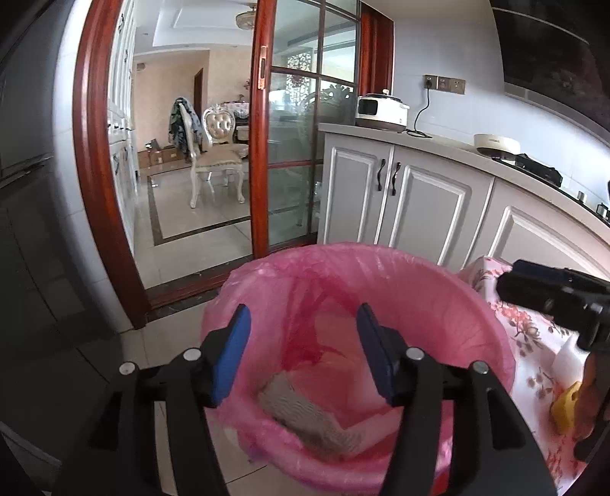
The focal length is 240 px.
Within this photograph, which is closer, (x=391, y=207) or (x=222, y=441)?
(x=222, y=441)

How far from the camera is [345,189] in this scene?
1008 mm

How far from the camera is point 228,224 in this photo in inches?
72.30

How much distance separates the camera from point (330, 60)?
0.98 metres

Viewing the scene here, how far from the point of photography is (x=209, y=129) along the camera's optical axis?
267.8cm

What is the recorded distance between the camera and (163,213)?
2.02 metres

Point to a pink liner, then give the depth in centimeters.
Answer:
[488, 317], 16.1 centimeters

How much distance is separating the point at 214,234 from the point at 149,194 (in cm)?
168.8

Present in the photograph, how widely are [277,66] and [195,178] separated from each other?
148.5 cm

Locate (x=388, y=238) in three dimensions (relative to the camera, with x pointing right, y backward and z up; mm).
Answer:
(336, -899, 51)

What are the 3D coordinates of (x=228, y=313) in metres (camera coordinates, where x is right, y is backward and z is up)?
(-0.058, -0.166, -0.047)

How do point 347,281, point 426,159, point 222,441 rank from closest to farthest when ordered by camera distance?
1. point 347,281
2. point 222,441
3. point 426,159

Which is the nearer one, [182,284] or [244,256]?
[182,284]

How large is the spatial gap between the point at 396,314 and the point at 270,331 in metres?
0.15

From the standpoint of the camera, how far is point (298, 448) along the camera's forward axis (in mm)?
89

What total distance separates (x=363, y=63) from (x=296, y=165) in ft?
2.61

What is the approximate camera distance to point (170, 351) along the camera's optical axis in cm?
80.0

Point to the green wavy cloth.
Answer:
(309,416)

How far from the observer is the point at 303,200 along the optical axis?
1.36 m

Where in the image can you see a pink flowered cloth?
[534, 343]
